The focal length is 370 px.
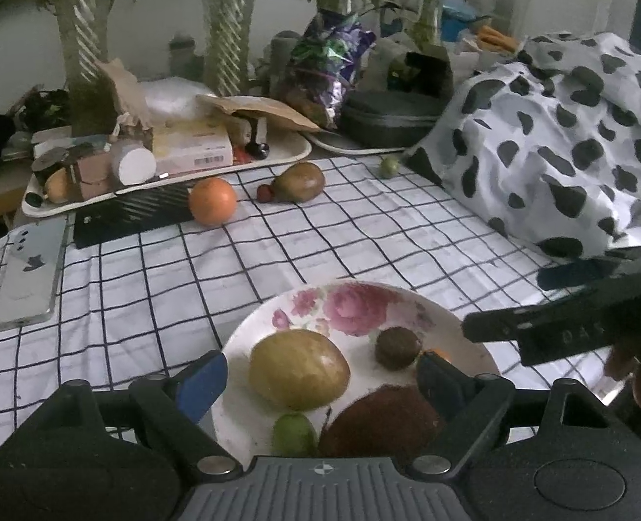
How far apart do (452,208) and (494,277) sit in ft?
0.44

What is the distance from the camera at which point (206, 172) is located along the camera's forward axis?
0.44 m

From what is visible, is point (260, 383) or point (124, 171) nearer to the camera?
point (260, 383)

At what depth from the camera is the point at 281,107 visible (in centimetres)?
52.6

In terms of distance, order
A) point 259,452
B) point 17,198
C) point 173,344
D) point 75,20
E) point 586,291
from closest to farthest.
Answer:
point 586,291, point 259,452, point 173,344, point 75,20, point 17,198

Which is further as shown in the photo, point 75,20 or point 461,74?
point 461,74

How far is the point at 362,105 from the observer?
53.6cm

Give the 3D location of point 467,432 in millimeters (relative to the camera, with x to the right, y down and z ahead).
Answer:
(32, 37, 68)

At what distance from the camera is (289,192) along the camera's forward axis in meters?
0.42

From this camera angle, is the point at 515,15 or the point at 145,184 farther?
the point at 515,15

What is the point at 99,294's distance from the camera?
295 millimetres

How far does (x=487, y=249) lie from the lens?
1.346ft

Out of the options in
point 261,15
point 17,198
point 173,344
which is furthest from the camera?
point 261,15

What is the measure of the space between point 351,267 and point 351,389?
138 millimetres

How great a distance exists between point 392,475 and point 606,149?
68.4 cm

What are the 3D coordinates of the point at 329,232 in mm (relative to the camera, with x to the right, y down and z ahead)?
(10, -31, 401)

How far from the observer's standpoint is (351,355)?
0.895 feet

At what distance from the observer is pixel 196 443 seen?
0.07 metres

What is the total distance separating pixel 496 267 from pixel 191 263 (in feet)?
1.08

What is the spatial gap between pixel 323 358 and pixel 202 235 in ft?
0.73

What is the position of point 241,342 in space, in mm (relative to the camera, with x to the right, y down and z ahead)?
(-55, 56, 243)

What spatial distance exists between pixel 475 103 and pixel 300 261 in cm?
38.1

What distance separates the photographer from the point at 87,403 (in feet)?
0.24
